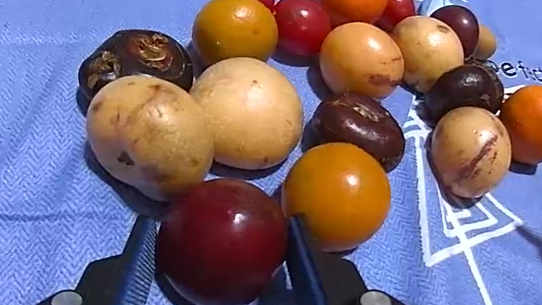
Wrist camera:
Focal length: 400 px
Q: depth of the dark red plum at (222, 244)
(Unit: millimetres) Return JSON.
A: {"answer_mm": 100}
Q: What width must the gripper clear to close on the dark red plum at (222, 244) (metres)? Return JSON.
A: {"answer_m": 0.034}
